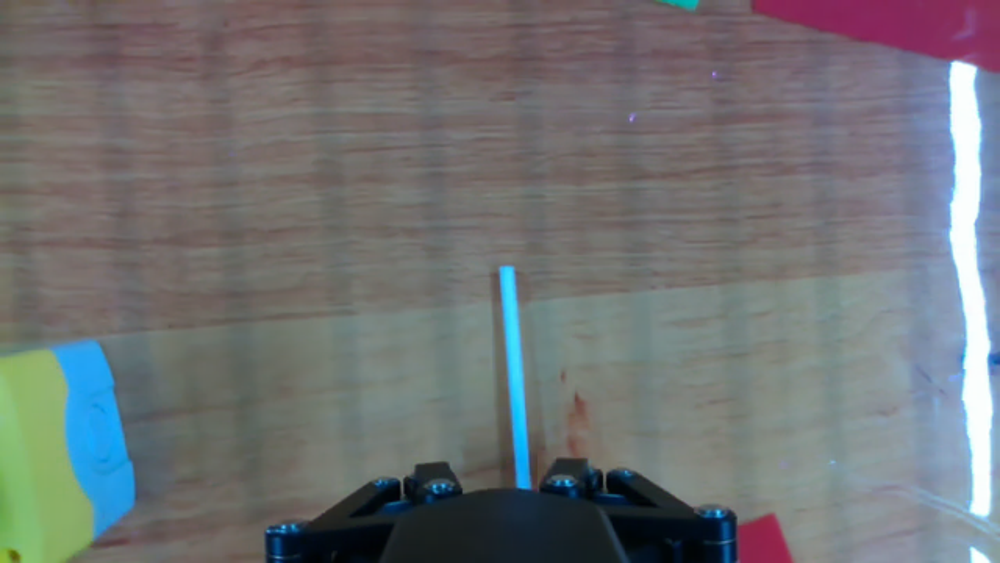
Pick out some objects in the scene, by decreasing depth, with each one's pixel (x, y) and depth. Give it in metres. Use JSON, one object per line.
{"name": "light blue stick", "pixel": [510, 305], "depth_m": 0.286}
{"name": "yellow and blue block", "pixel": [67, 473], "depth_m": 0.233}

